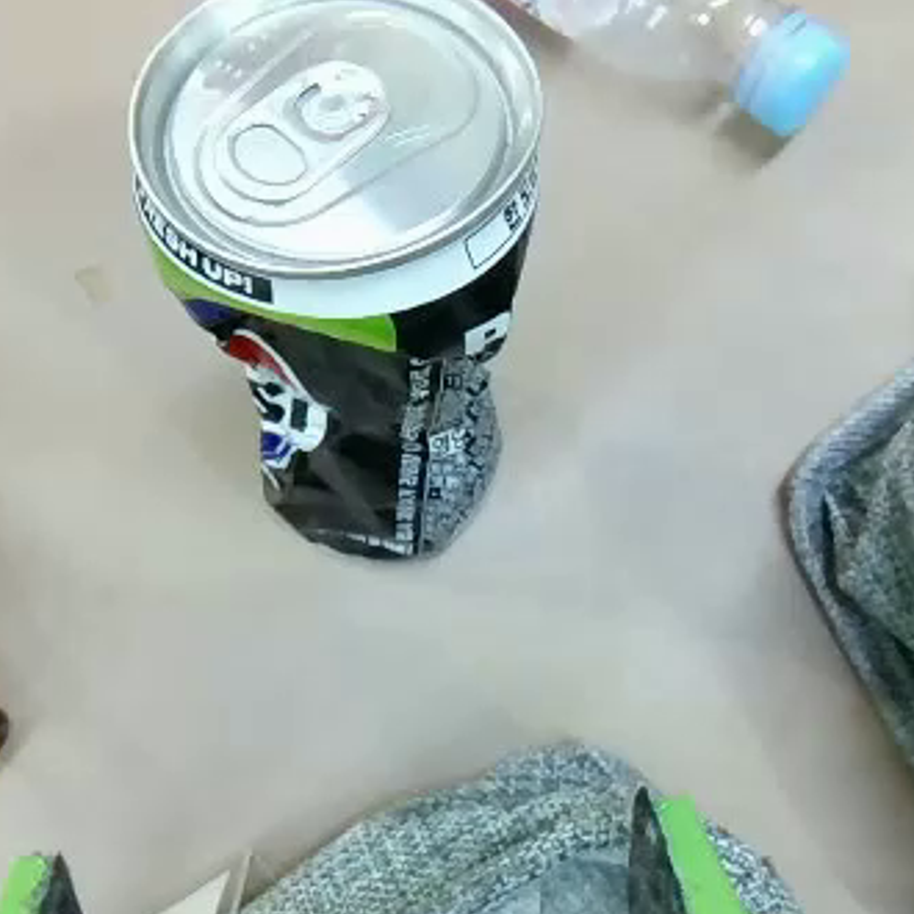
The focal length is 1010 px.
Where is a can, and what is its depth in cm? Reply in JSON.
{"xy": [333, 126], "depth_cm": 11.7}
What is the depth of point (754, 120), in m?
0.239
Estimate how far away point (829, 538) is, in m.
0.221
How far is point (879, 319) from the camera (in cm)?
22.9
